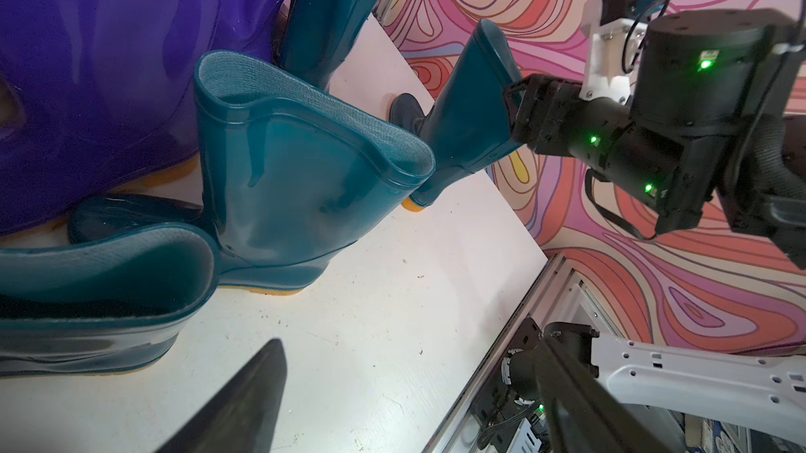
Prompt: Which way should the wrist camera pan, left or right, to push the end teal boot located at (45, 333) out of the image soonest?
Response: right

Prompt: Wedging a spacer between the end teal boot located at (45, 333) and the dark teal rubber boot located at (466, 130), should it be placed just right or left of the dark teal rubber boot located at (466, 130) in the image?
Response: left

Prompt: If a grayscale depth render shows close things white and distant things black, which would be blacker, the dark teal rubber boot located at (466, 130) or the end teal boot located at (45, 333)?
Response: the dark teal rubber boot

